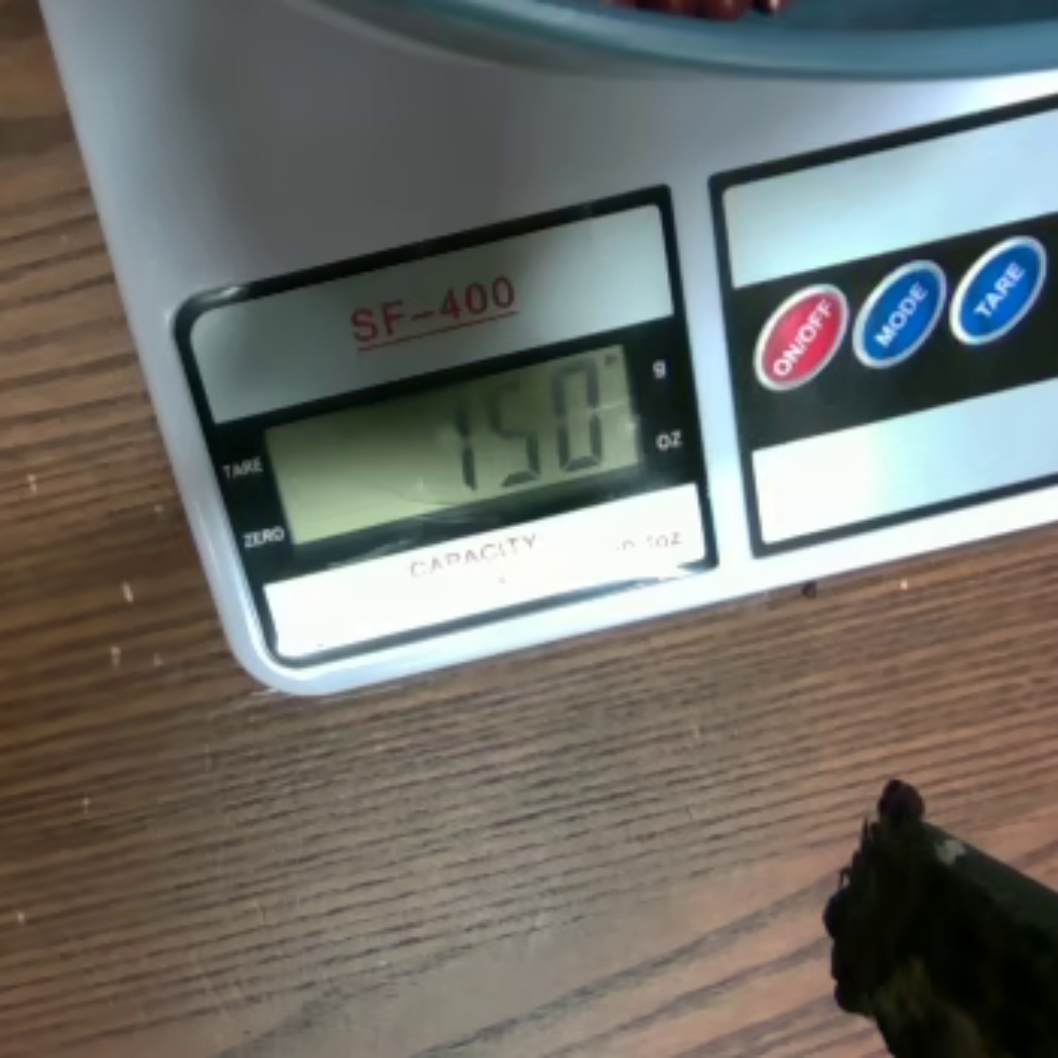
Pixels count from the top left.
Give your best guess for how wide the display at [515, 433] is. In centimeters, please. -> 2
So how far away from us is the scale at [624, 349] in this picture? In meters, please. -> 0.14
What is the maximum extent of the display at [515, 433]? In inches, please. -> 2
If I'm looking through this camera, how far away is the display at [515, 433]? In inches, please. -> 5
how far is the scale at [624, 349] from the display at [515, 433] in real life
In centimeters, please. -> 2
